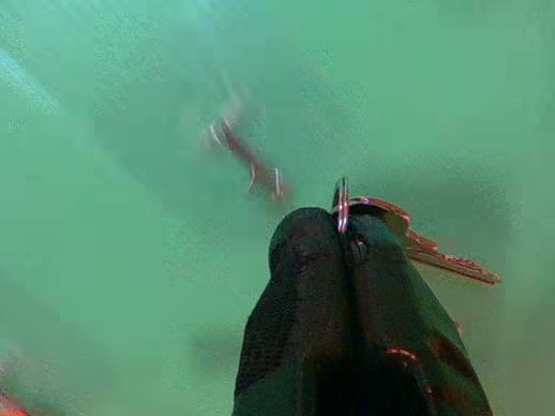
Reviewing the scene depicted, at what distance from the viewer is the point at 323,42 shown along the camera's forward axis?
0.107 metres

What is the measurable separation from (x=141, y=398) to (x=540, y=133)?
0.452ft

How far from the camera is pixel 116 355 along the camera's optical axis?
0.136m

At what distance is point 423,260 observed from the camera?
117mm

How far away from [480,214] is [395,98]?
0.038 metres

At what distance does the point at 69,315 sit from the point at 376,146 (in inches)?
4.02

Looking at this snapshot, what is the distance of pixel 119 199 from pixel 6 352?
0.060m

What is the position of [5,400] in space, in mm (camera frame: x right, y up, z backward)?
(-84, -59, -141)

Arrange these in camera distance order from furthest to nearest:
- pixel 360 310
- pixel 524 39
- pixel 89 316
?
pixel 89 316, pixel 524 39, pixel 360 310

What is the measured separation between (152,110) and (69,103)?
0.88 inches

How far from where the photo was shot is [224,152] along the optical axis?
117 mm

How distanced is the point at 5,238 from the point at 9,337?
31 millimetres

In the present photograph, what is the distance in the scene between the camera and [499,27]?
102 millimetres

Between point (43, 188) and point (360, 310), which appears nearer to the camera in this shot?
point (360, 310)

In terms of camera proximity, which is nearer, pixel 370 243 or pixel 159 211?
pixel 370 243

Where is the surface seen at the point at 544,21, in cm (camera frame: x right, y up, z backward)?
(6.5, 4.5, -10.1)

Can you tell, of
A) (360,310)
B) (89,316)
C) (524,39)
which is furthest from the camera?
(89,316)

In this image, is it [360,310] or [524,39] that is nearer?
[360,310]

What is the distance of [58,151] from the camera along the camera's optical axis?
0.401ft

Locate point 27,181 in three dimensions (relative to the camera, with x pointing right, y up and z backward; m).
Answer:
(-0.069, 0.007, -0.124)

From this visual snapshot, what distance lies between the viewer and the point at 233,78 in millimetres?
112

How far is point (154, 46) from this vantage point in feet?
0.368

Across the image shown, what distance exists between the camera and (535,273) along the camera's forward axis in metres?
0.116
